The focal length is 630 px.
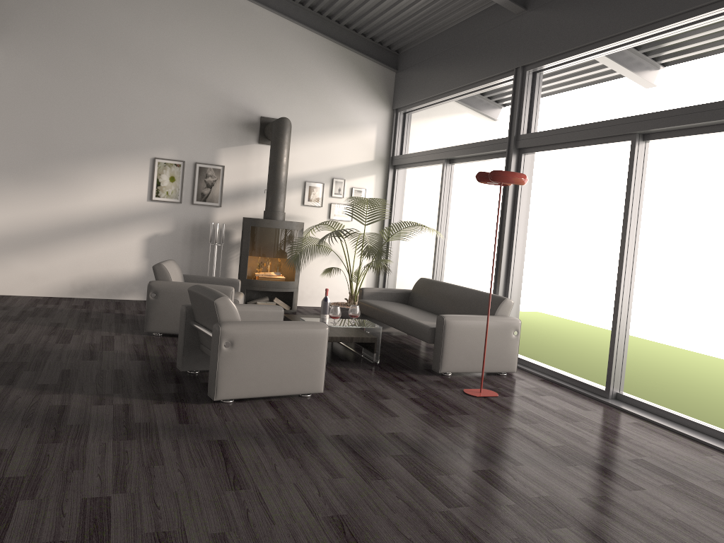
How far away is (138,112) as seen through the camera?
8.27 m

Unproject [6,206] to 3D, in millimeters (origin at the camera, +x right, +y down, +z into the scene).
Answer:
(-4417, -503, 7790)

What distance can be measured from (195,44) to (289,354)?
18.6 feet

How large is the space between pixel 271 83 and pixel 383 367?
489cm

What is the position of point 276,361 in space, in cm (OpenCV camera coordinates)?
(-59, 79, 433)

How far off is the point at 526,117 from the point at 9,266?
21.2 feet

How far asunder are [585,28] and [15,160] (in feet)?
22.1

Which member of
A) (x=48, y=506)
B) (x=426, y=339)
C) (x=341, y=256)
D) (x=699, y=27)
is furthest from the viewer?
(x=341, y=256)

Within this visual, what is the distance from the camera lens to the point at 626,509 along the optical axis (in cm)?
307

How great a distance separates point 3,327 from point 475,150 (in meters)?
5.28

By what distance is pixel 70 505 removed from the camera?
8.56 feet

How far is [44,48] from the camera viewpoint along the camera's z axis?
7827 millimetres

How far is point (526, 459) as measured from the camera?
3.65 meters

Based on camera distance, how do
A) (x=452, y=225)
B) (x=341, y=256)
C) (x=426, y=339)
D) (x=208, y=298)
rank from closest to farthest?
1. (x=208, y=298)
2. (x=426, y=339)
3. (x=341, y=256)
4. (x=452, y=225)

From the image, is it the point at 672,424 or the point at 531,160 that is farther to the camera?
the point at 531,160

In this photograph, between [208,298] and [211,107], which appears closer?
[208,298]

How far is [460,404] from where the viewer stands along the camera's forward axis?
4708 millimetres

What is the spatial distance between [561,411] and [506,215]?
7.98 ft

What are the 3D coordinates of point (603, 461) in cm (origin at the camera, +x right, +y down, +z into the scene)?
(144, 128, 373)

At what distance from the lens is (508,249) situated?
6.63 m

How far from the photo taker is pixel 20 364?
4.71m

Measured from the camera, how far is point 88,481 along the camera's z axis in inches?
112
